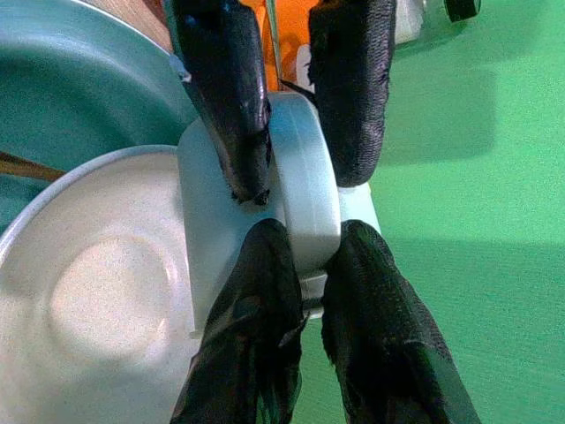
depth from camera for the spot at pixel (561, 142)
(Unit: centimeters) 27.9cm.
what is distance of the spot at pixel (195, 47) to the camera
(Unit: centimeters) 6.6cm.
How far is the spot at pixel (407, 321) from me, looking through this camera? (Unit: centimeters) 6.0cm.
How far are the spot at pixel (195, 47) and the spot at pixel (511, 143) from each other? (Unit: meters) 0.314m.
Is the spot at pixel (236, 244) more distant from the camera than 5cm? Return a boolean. True
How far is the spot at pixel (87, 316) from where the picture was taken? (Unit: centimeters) 17.0cm.
